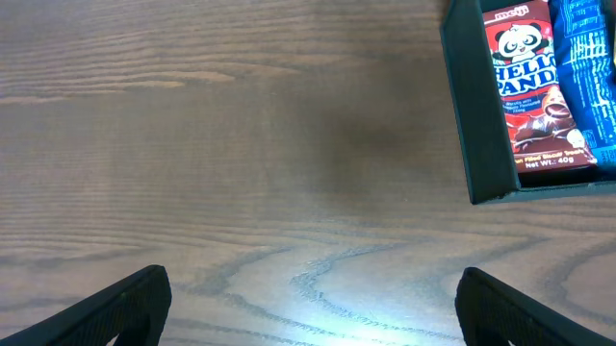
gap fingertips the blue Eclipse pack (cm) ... 27.1
